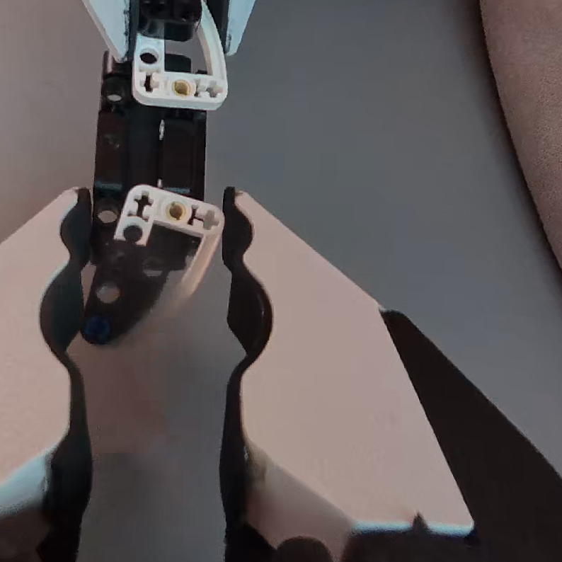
**Question:** Can you tell how far the point at (465, 92) is from the camera?
**Answer:** 26.4cm

**Question:** how far away is the point at (381, 415) from the camera in this shot
**Answer:** 8.2cm

**Question:** Please report the distance between the lens and the point at (192, 449).
**Answer:** 16.0cm

**Question:** What's the distance between the point at (163, 353) and the point at (272, 111)?
**Answer:** 10.8cm

**Question:** Say the depth of the point at (138, 8).
**Answer:** 12.9cm

**Question:** Estimate depth: the point at (163, 353).
**Answer:** 16.8cm

**Question:** Need depth of the point at (272, 111) from the camera.
**Answer:** 22.3cm

**Question:** distance the point at (335, 439) and the point at (138, 8)
**Answer:** 10.8cm

